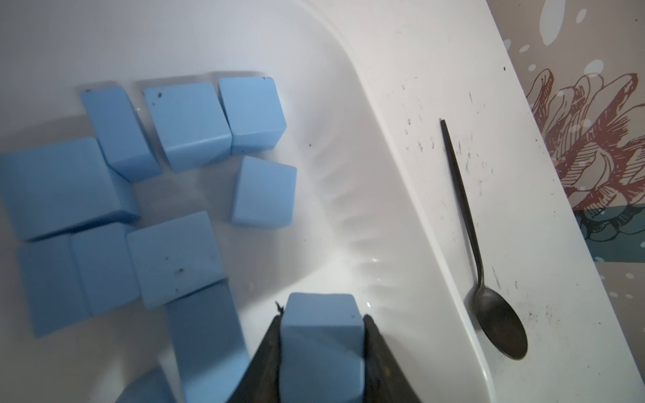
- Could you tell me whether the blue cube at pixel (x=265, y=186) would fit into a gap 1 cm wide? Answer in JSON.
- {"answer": false}
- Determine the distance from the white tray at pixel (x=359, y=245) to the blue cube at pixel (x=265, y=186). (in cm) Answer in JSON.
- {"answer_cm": 7.6}
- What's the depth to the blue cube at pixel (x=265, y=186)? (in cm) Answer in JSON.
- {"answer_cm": 11.7}
